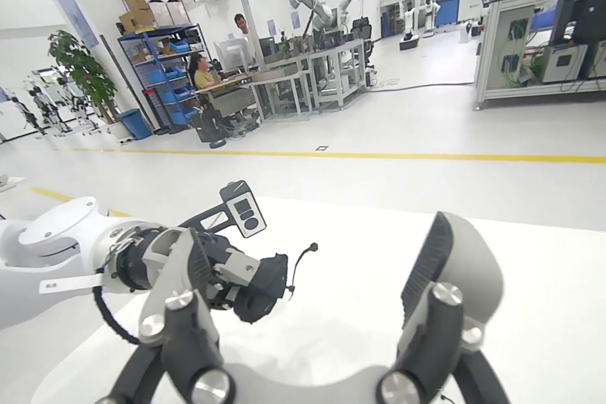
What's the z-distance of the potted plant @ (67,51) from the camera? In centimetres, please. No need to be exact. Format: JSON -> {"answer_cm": 408}
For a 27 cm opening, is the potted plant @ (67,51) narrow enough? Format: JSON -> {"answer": false}
